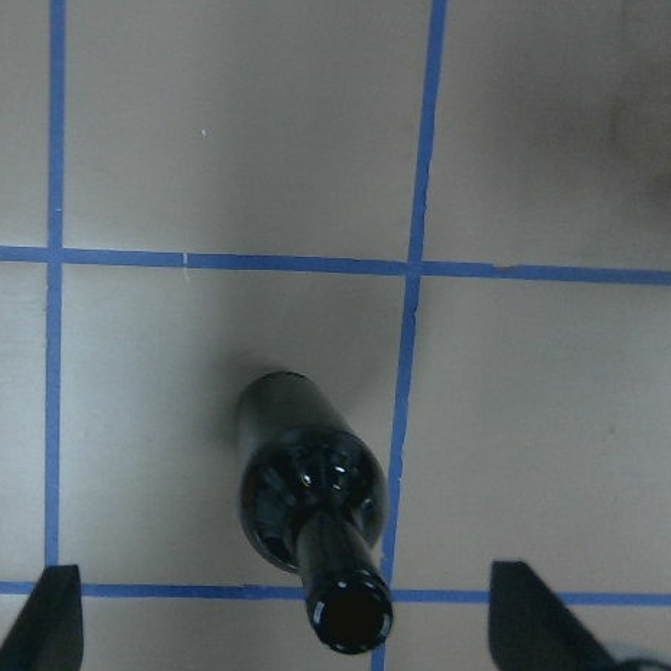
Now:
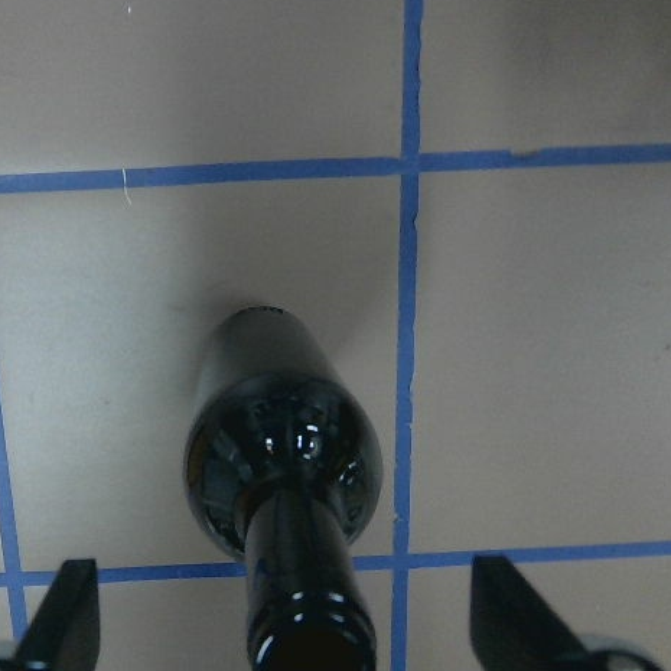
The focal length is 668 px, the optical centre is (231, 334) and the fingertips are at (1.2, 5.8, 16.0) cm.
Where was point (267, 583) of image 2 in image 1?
[318, 567]
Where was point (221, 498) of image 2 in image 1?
[272, 518]
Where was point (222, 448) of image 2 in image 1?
[271, 480]
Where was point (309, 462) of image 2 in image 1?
[339, 492]
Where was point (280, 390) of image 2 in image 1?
[315, 439]
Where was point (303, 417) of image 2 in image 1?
[333, 461]
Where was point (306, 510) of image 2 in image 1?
[340, 524]
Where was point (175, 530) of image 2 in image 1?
[196, 554]
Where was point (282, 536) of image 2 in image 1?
[325, 539]
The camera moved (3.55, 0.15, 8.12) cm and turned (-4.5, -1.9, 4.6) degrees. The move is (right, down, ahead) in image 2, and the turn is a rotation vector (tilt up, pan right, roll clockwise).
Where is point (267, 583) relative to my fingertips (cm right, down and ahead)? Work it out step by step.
In image 1: (318, 567)
Lens distortion: small
With the camera's turn undone = (318, 567) rotated by (4.5, 1.9, -4.6) degrees = (354, 502)
Disparity in x = 354 - 267 = 87 px
Pixels from centre = 354 - 231 = 123 px
Depth = (focal length * move right - pixels from centre * move ahead) / disparity = (668 * 3.55 - 123 * 8.12) / 87 = (2371.4 - 998.76) / 87 = 1372.64 / 87 = 15.8 cm
Right of the camera = (x - centre x) * depth / focal length = (267 - 231) * 15.8 / 668 = 0.9 cm
Down from the camera = (y - centre y) * depth / focal length = (583 - 334) * 15.8 / 668 = 5.9 cm
From the fingertips = (right, down, depth) - fingertips = (0.9, 5.9, 15.8) - (1.2, 5.8, 16.0) = (-0.3, 0.1, -0.2) cm
Would closing now pinch that exact spot? yes
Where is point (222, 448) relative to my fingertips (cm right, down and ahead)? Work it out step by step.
In image 1: (271, 480)
Lens distortion: small
With the camera's turn undone = (271, 480) rotated by (4.5, 1.9, -4.6) degrees = (302, 422)
Disparity in x = 302 - 222 = 80 px
Pixels from centre = 302 - 231 = 71 px
Depth = (focal length * move right - pixels from centre * move ahead) / disparity = (668 * 3.55 - 71 * 8.12) / 80 = (2371.4 - 576.52) / 80 = 1794.88 / 80 = 22.4 cm
Right of the camera = (x - centre x) * depth / focal length = (222 - 231) * 22.4 / 668 = -0.3 cm
Down from the camera = (y - centre y) * depth / focal length = (448 - 334) * 22.4 / 668 = 3.8 cm
From the fingertips = (right, down, depth) - fingertips = (-0.3, 3.8, 22.4) - (1.2, 5.8, 16.0) = (-1.5, -2.0, 6.4) cm
Would closing now pinch that exact spot? no
